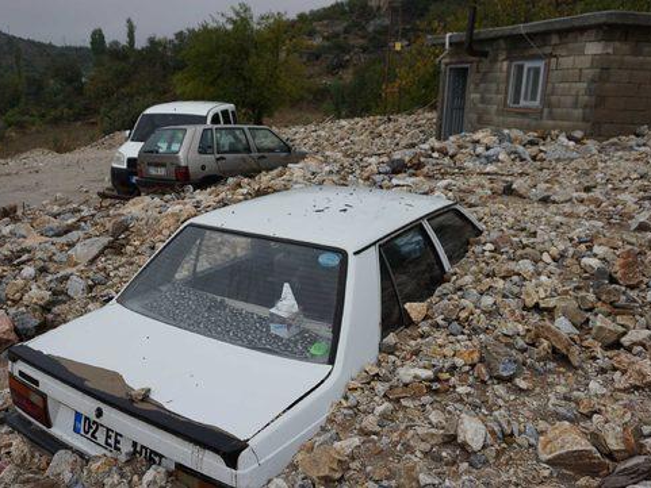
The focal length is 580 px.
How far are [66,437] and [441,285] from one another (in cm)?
221

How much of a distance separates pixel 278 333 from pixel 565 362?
1.68 m

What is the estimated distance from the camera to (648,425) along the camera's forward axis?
2.85m

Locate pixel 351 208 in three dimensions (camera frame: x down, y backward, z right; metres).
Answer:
(-0.21, -3.52, 0.15)

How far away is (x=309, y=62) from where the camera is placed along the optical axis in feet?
172

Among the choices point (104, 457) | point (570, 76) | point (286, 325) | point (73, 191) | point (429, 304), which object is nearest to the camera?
point (104, 457)

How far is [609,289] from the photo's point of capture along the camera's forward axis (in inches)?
154

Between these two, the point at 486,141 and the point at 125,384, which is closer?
the point at 125,384

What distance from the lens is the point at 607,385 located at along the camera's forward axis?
10.3 feet

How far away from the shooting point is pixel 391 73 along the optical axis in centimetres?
2898

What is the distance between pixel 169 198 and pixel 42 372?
21.1 feet

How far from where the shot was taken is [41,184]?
46.4 feet

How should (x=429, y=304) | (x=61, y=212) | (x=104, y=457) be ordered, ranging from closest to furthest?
(x=104, y=457), (x=429, y=304), (x=61, y=212)

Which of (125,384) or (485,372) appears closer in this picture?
(125,384)

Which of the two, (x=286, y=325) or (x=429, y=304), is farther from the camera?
(x=429, y=304)

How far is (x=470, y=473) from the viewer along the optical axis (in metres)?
2.40

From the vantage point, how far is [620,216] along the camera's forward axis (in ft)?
20.5

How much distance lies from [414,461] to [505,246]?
2369mm

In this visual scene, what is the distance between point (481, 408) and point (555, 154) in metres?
8.15

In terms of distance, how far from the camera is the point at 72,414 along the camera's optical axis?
2494 millimetres

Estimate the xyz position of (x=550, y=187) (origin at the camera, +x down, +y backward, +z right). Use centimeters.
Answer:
(-75, -783, 296)

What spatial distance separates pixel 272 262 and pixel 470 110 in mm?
11137

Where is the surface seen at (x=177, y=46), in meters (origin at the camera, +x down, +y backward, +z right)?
(-17.13, -49.35, -12.80)
